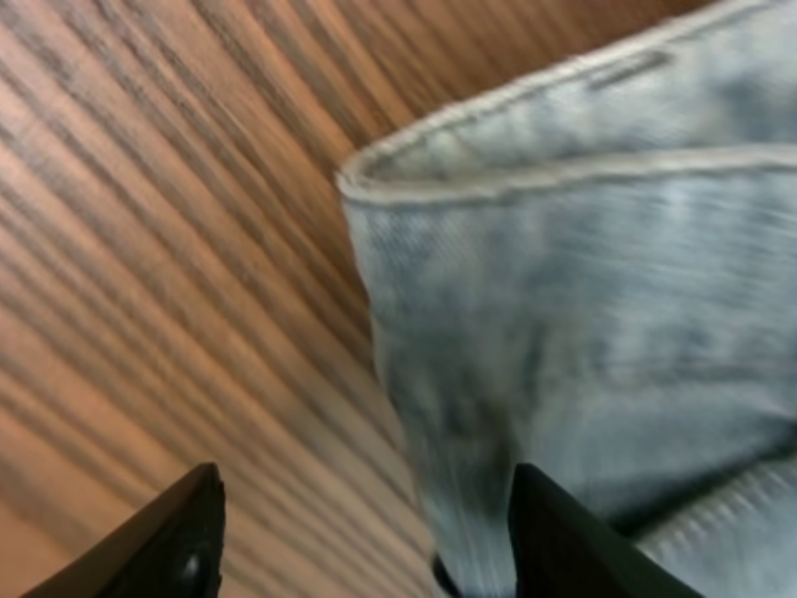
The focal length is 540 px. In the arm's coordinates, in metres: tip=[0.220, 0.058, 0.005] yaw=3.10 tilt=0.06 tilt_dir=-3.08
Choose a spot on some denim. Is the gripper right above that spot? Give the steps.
Denim: at (626, 223)
Where the gripper would land: (361, 419)
Error right in the picture ≈ 0.043 m
Error up in the picture ≈ 0.046 m
Picture right, in the arm's axes = (cos(yaw), sin(yaw)) = (cos(3.10), sin(3.10)) = (-0.999, 0.042)
Picture up, in the arm's axes = (-sin(yaw), cos(yaw)) = (-0.042, -0.999)
Move = error right × picture right + error up × picture up = 0.043 × (-0.999, 0.042) + 0.046 × (-0.042, -0.999) = (-0.045, -0.044) m
Target = tip + move = (0.220, 0.058) + (-0.045, -0.044) = (0.175, 0.014) m
Distance to move = √((-0.045)² + (-0.044)²) = 0.063 m
Lined up (within 0.02 m)? 0.063 ≥ 0.02, so no
